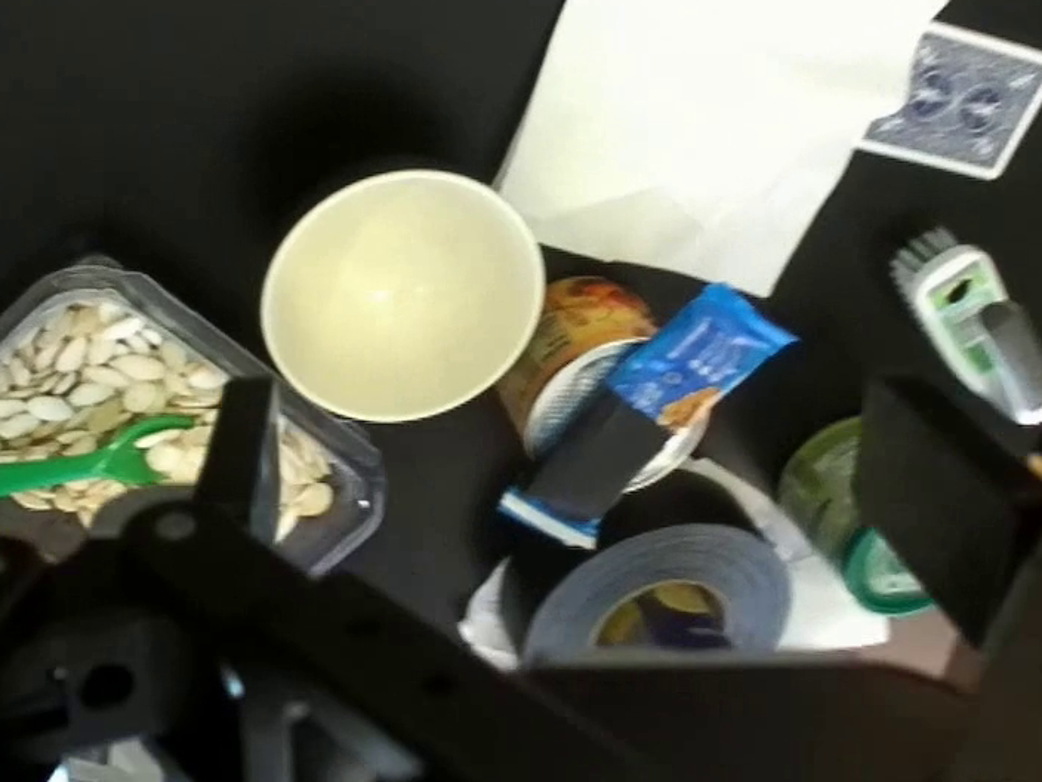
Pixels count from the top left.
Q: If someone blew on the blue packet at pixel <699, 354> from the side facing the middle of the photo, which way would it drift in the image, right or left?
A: right
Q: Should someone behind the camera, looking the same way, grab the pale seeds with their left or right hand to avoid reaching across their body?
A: left
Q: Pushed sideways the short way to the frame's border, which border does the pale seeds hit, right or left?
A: left
